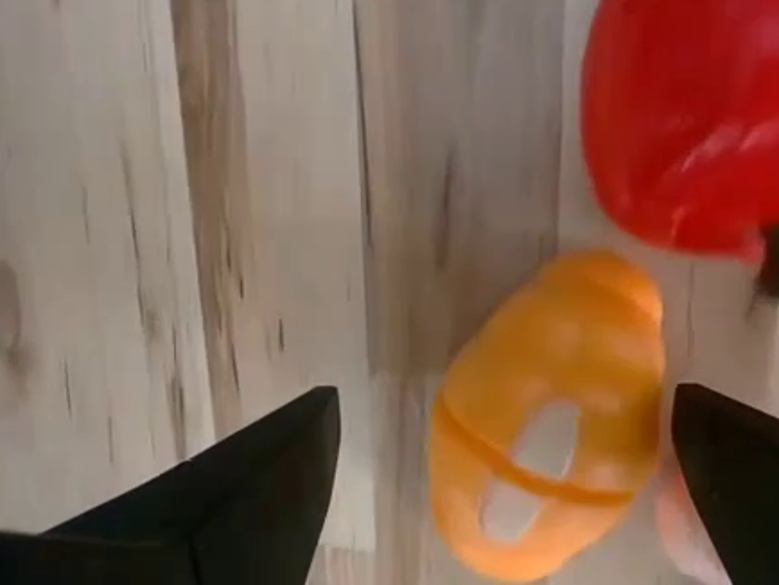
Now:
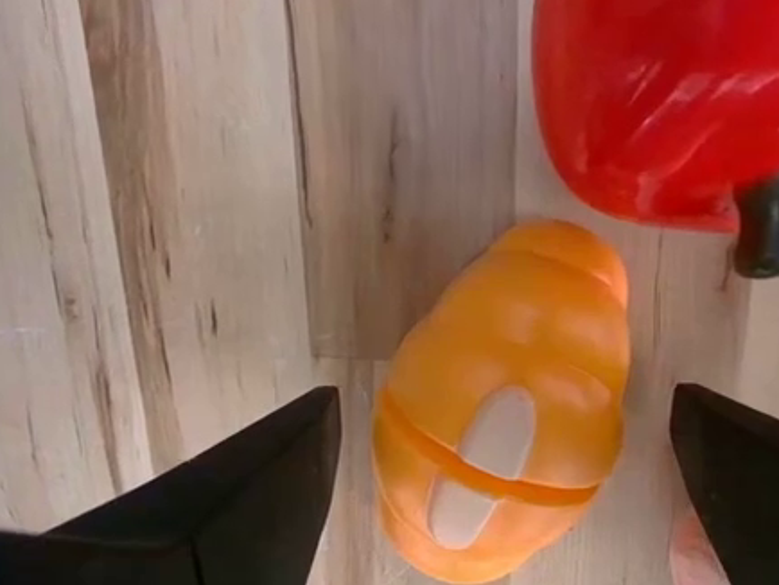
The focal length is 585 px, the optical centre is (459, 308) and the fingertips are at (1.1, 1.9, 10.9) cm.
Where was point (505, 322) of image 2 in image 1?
[549, 340]
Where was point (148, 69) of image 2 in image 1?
[232, 113]
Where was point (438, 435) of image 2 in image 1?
[491, 441]
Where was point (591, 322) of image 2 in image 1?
[628, 341]
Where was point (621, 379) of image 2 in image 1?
[657, 394]
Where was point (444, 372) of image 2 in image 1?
[494, 384]
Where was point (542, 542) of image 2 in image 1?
[583, 542]
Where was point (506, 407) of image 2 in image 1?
[552, 417]
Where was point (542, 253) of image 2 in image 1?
[583, 280]
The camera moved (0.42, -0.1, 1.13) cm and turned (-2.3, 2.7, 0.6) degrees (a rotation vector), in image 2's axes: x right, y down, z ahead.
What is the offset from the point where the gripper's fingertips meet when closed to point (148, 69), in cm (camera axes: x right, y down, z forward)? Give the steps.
Match in image 1: (232, 113)
Lens distortion: small
Corrected for the turn = (232, 113) rotated by (2.3, -2.7, -0.6) degrees = (194, 85)
Shift in x = 194 − 148 = 46 px
Pixels from centre = 194 − 459 = -265 px
Depth = (focal length × move right − pixels from centre × move ahead) ÷ shift = (585 × 0.42 − (-265) × 1.13) ÷ 46 = (245.7 − (-299.45)) ÷ 46 = 545.15 ÷ 46 = 11.9 cm
Right of the camera ≈ -6.5 cm
Down from the camera ≈ -4.9 cm
Offset = (right, down, depth) − fingertips = (-6.5, -4.9, 11.9) − (1.1, 1.9, 10.9) = (-7.6, -6.8, 1.0) cm
Between the fingers? no
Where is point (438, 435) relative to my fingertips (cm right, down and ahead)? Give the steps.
Match in image 1: (491, 441)
Lens distortion: small
Corrected for the turn = (491, 441) rotated by (2.3, -2.7, -0.6) degrees = (465, 416)
Shift in x = 465 − 438 = 27 px
Pixels from centre = 465 − 459 = 6 px
Depth = (focal length × move right − pixels from centre × move ahead) ÷ shift = (585 × 0.42 − 6 × 1.13) ÷ 27 = (245.7 − 6.78) ÷ 27 = 238.92 ÷ 27 = 8.8 cm
Right of the camera = (x − centre x) × depth ÷ focal length = (438 − 459) × 8.8 ÷ 585 = -0.3 cm
Down from the camera = (y − centre y) × depth ÷ focal length = (435 − 308) × 8.8 ÷ 585 = 1.9 cm
Offset = (right, down, depth) − fingertips = (-0.3, 1.9, 8.8) − (1.1, 1.9, 10.9) = (-1.4, 0.0, -2.1) cm
Between the fingers? yes
